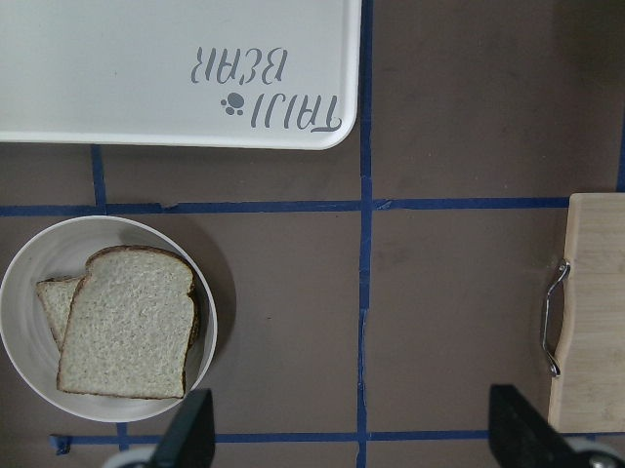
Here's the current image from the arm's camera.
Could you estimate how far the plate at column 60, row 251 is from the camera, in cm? 41.4 centimeters
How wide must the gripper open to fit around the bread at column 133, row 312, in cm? 10.0 centimeters
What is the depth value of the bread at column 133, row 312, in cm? 38.8 centimeters
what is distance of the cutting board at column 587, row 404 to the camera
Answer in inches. 17.3 inches
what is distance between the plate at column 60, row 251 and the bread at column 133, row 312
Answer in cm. 9.7 centimeters
